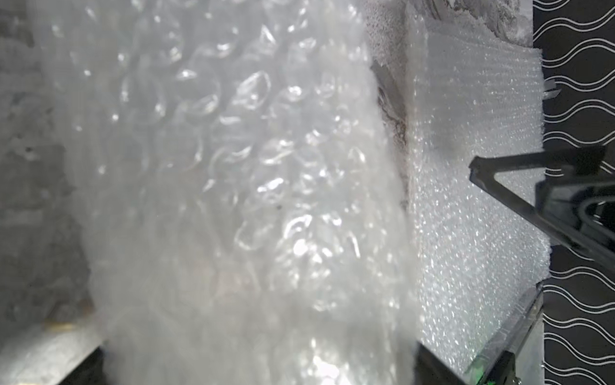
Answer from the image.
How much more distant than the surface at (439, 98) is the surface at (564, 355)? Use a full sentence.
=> With the surface at (439, 98) set to zero depth, the surface at (564, 355) sits at 332 mm.
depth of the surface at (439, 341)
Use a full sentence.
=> Measured from the camera, the surface at (439, 341) is 310 mm away.
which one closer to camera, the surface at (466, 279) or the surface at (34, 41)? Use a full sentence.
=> Looking at the surface at (466, 279) and the surface at (34, 41), the camera sits closer to the surface at (34, 41).
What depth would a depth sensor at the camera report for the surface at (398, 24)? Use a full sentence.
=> The surface at (398, 24) is at a depth of 248 mm.
